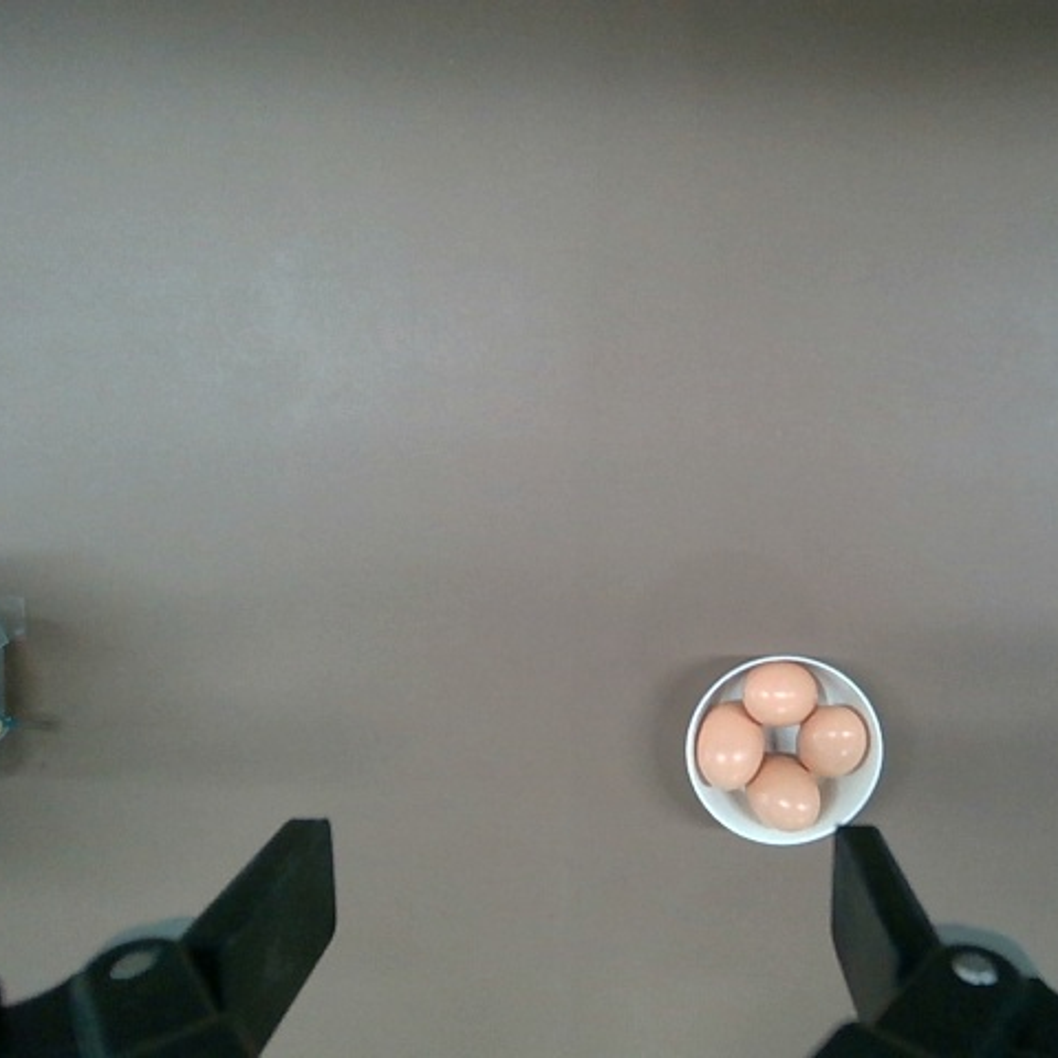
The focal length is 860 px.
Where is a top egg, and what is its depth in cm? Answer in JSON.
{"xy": [781, 688], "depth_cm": 51.0}
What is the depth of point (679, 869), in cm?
57.5
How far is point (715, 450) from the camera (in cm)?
54.6
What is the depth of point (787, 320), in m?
0.536
